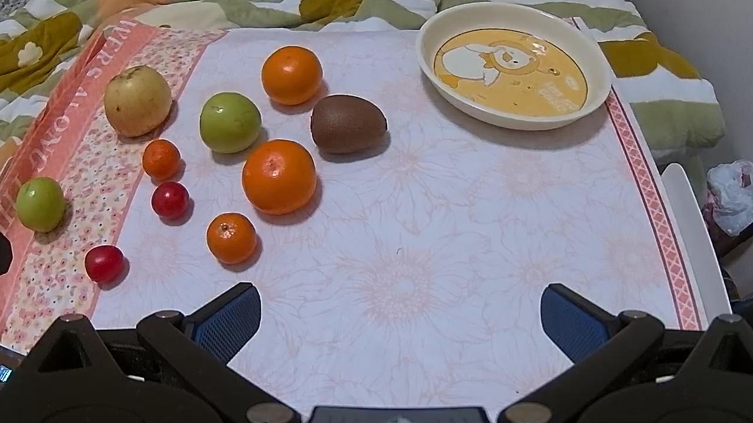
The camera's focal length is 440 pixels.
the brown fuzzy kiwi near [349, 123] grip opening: 6cm
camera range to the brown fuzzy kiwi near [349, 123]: 35cm
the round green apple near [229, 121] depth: 35cm
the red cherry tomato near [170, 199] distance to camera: 32cm
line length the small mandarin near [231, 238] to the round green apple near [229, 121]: 11cm
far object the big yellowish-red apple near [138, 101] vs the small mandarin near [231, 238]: the big yellowish-red apple
